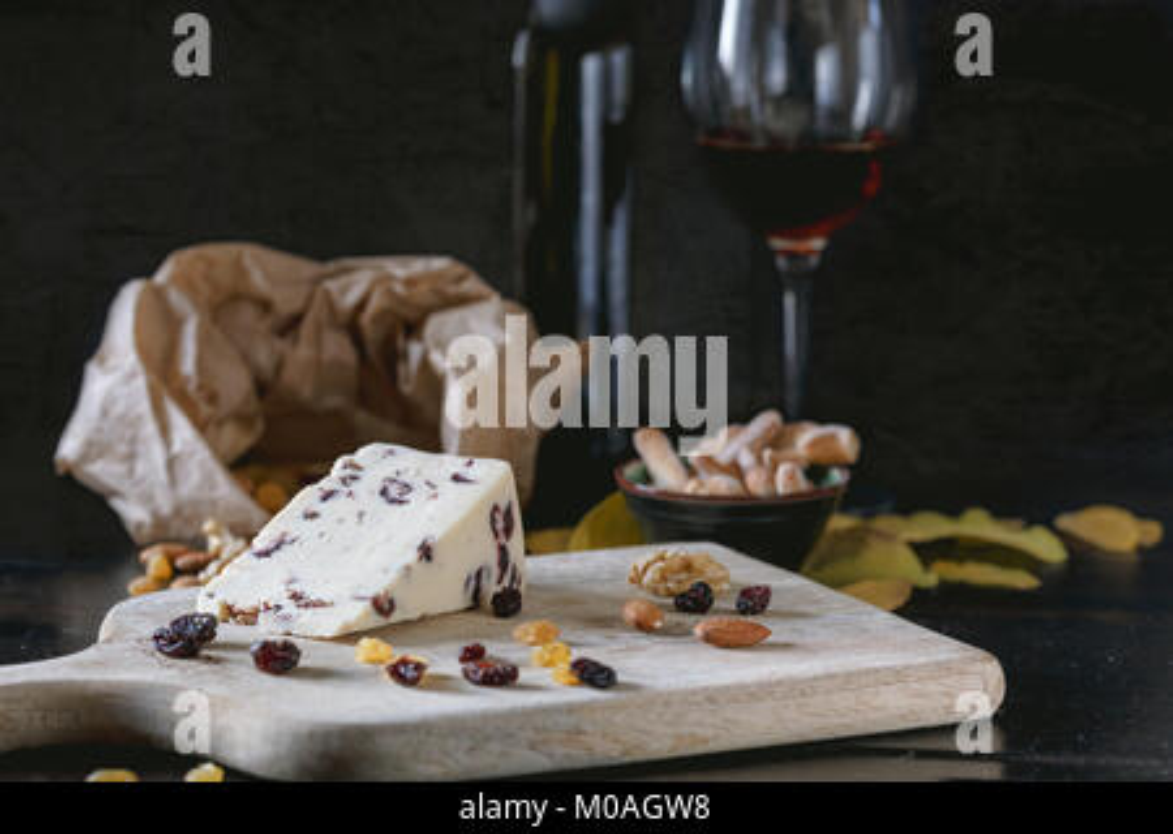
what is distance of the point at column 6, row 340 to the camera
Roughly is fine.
1213 millimetres.
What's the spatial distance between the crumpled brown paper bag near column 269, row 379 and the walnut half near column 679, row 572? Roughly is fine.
260 millimetres.
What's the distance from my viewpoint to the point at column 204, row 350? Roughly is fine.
1069 millimetres.
